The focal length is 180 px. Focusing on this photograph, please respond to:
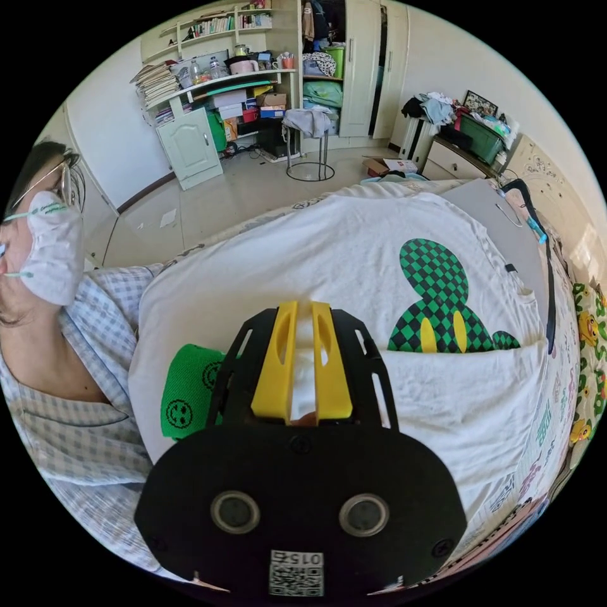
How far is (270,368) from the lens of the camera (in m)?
0.074

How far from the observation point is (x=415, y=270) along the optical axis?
239 millimetres

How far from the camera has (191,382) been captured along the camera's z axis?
0.415 feet

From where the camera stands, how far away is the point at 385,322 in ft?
0.670

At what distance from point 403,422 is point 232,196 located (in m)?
1.669

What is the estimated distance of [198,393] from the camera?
124 mm

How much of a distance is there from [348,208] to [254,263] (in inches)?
8.06

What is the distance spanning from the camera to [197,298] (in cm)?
21.3

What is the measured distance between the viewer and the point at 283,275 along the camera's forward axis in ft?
0.758

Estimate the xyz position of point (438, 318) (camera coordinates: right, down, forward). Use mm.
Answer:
(187, 16, 206)

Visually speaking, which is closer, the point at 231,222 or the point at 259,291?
the point at 259,291

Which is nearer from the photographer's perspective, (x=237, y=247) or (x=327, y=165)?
(x=237, y=247)

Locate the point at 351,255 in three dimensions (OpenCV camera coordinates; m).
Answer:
(0.068, -0.074, 0.247)

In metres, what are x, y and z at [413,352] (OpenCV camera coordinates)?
(0.128, 0.053, 0.180)

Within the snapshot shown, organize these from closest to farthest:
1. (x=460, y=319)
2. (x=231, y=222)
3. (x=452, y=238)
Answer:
(x=460, y=319) → (x=452, y=238) → (x=231, y=222)

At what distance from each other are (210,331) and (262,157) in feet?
7.284

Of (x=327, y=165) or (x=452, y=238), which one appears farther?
(x=327, y=165)

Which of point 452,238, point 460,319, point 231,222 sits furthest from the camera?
point 231,222

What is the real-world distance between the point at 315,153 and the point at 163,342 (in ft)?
7.539

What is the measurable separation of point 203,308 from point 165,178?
2678 millimetres

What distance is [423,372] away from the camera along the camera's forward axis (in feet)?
0.561

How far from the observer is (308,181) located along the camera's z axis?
1.317 metres

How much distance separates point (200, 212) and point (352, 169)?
4.944 feet
